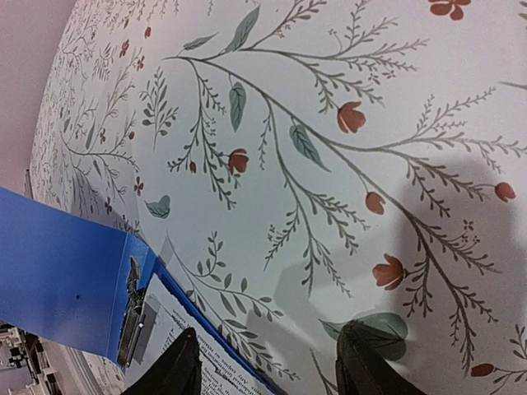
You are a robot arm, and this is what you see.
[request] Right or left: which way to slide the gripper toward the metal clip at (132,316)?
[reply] Left for the metal clip at (132,316).
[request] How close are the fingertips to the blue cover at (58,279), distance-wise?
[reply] That's about 17.9 cm.
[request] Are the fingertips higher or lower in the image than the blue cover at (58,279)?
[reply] In the image, the fingertips appear lower than the blue cover at (58,279).
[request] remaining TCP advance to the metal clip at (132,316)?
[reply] Still 5.4 cm.
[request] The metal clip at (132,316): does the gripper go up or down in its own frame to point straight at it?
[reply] In the gripper frame, pointing straight at the metal clip at (132,316) requires the gripper to move down.
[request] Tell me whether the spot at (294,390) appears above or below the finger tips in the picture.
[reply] The spot at (294,390) appears below the finger tips in the picture.
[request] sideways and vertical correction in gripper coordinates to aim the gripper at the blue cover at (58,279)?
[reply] It's 16.1 cm to the left and 4.3 cm down.
